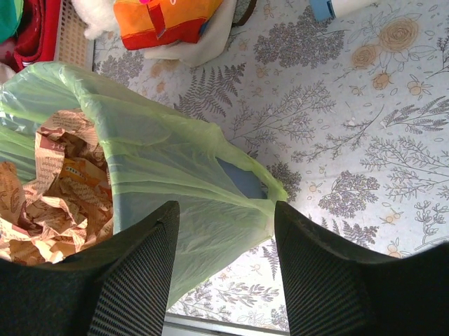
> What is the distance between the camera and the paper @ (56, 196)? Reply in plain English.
Estimated at 19 cm.
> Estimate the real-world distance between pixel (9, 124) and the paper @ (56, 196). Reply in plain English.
Looks like 14 cm.
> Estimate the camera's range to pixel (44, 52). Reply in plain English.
50 cm, roughly.
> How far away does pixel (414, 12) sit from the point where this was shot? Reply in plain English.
The depth is 31 cm.
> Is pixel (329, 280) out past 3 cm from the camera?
Yes.
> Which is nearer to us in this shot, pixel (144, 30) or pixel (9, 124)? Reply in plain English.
Pixel (9, 124), by the look of it.
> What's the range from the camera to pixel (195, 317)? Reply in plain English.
About 46 cm.
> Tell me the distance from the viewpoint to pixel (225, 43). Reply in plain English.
Looks like 44 cm.
